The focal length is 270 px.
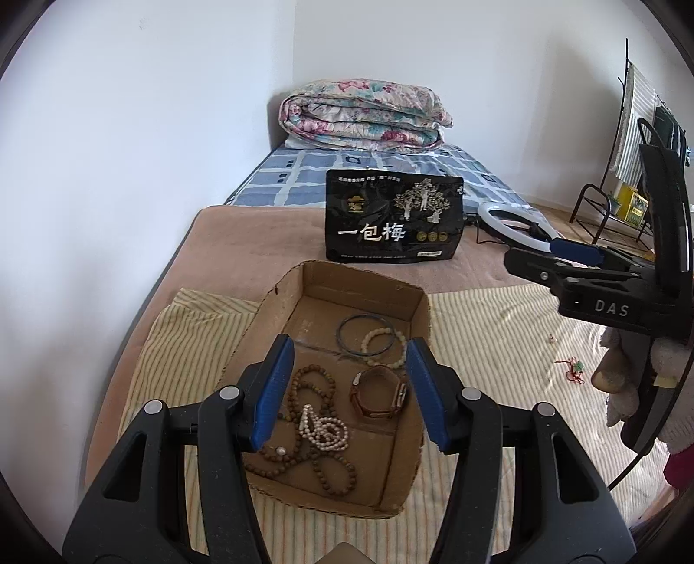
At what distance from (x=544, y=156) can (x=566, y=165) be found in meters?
0.280

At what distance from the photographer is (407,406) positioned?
0.782 feet

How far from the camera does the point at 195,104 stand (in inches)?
16.28

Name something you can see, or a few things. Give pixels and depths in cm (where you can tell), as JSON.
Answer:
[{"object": "small red-string charm", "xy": [575, 371]}, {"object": "shallow cardboard box", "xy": [417, 313], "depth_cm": 32.6}, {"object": "pale bead bracelet", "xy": [382, 341]}, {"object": "black snack bag", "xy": [393, 217], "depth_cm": 42.7}, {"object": "metal rack", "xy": [597, 188]}, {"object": "striped cloth", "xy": [486, 330], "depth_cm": 34.6}]

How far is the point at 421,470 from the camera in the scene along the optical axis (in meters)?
0.204

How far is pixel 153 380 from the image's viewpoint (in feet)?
0.788

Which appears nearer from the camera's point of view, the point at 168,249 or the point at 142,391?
the point at 142,391

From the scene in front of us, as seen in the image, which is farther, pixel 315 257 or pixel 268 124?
pixel 268 124

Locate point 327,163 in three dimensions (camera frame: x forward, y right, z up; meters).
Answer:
(0.899, -0.073, 0.392)

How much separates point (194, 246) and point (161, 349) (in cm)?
23.4

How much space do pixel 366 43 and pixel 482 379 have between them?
162.7 centimetres

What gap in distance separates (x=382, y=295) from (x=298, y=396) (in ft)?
0.533

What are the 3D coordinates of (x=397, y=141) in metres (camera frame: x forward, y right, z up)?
(1.054, 0.214, 0.575)

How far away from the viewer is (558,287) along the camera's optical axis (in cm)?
11.1

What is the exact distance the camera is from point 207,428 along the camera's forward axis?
5.8cm

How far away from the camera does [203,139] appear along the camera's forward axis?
0.487 m

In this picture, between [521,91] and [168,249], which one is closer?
[168,249]

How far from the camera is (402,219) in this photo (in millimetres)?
431
